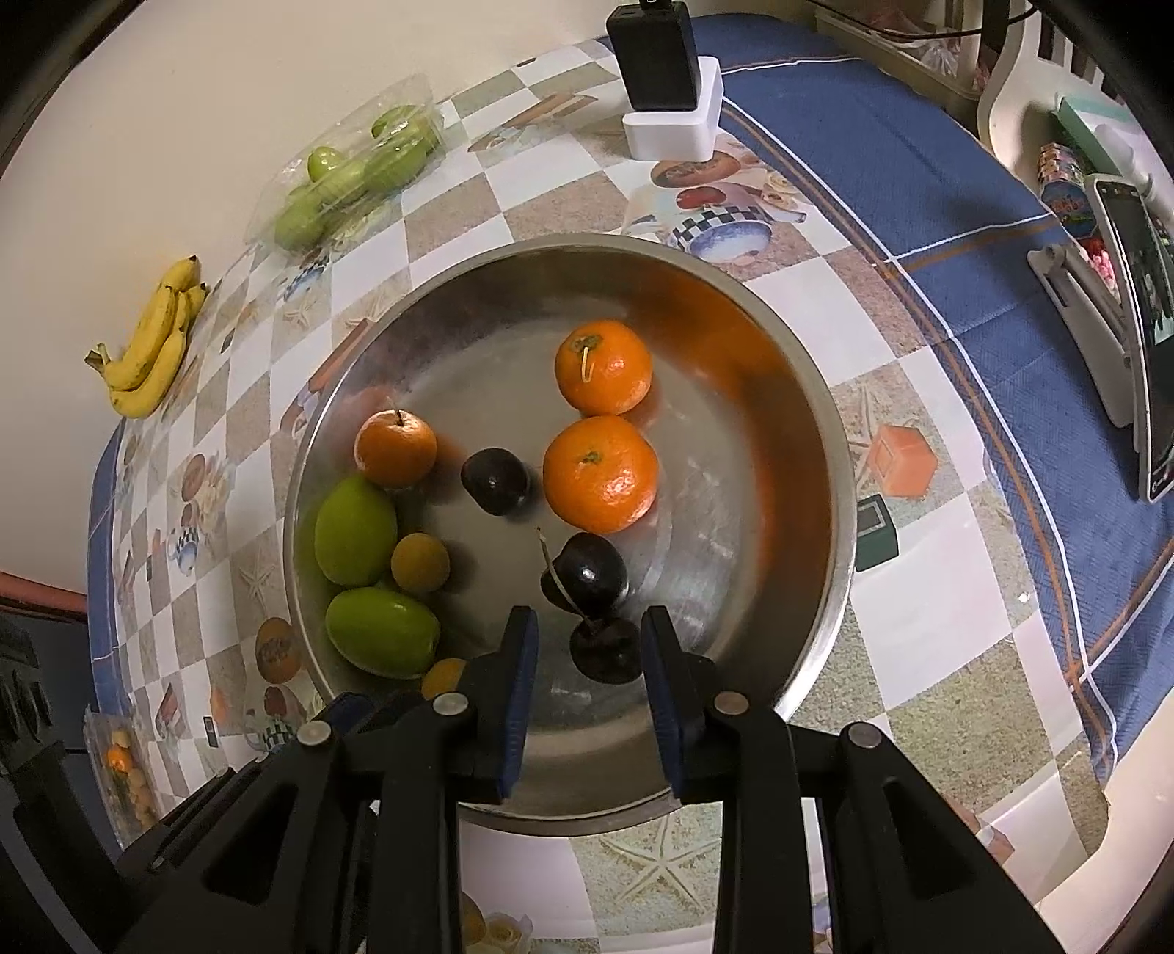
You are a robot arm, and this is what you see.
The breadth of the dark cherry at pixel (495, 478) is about 2.7 centimetres.
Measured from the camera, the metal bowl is 15.5 centimetres away.
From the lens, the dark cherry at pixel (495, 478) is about 16.7 centimetres away.
